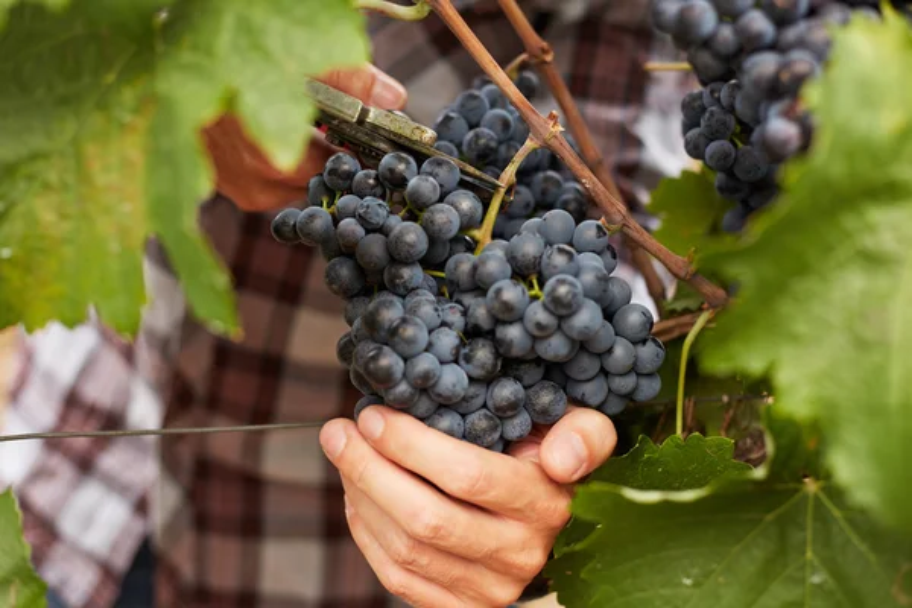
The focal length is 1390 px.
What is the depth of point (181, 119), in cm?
43.6
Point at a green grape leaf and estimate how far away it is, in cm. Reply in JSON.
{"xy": [672, 464], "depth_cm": 55.3}
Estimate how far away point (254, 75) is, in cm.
43.4
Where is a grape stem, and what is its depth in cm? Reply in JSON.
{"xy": [684, 367], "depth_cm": 57.2}
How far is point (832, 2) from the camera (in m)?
0.47
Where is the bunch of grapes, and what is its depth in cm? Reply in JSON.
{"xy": [470, 304], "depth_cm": 54.7}
